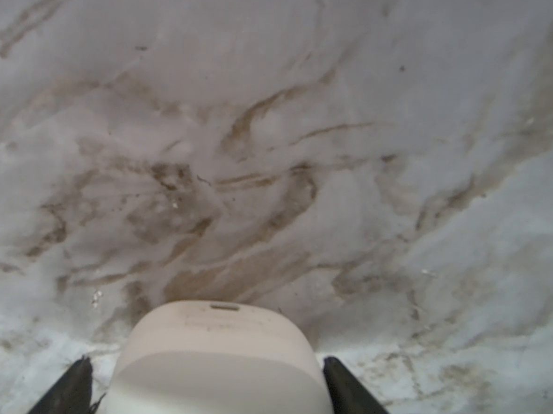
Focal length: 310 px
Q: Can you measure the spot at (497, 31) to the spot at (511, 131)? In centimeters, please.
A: 2.4 cm
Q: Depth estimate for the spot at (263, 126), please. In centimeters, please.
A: 8.3 cm
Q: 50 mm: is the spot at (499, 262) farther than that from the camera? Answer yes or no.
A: yes
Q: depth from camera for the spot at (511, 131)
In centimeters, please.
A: 9.5 cm
